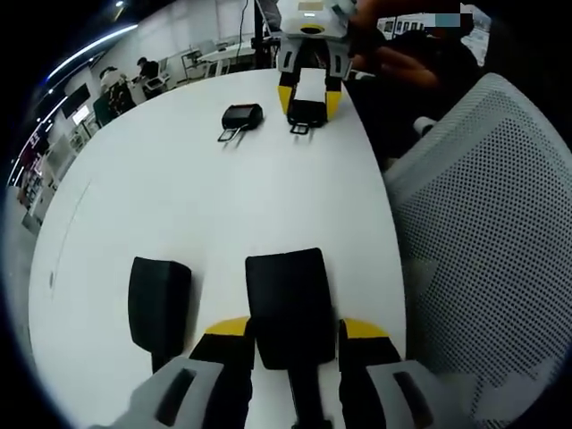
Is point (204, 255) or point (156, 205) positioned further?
point (156, 205)

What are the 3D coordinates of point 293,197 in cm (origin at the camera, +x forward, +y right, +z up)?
(17.3, 0.0, 2.7)

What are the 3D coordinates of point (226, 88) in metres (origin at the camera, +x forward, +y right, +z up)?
(0.334, -0.157, 0.323)

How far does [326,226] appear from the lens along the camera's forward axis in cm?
15.8

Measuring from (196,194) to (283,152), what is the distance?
0.352 feet

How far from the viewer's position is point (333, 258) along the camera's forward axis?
0.474ft

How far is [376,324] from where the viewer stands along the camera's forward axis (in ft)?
0.39

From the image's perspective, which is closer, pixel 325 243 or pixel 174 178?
pixel 325 243

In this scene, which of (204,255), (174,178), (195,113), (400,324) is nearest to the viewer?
(400,324)

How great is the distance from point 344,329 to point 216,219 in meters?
0.14

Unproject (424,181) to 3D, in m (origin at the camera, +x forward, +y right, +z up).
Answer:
(0.146, 0.125, 0.043)

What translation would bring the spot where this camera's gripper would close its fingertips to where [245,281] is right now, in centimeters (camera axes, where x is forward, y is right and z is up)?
(2.0, -4.0, 1.6)

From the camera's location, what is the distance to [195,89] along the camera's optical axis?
0.36 meters

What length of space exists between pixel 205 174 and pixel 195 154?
5.1cm

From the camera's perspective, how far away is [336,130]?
0.748 ft

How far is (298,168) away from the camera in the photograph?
0.19 metres

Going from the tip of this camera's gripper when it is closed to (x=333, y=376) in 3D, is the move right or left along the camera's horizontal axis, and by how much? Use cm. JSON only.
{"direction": "right", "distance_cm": 2.5}

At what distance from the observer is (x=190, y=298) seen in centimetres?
12.8

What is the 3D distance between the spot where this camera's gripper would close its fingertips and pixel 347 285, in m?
0.04

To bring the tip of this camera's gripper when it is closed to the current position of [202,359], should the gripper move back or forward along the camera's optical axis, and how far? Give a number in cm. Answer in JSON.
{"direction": "back", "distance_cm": 6.0}

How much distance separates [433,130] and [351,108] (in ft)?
0.58

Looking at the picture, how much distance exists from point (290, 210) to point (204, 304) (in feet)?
0.35

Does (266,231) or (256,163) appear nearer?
(266,231)

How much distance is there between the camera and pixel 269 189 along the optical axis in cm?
17.8

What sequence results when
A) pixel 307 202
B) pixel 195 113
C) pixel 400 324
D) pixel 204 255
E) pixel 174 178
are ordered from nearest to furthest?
1. pixel 400 324
2. pixel 204 255
3. pixel 307 202
4. pixel 174 178
5. pixel 195 113

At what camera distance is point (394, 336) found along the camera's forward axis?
113 mm
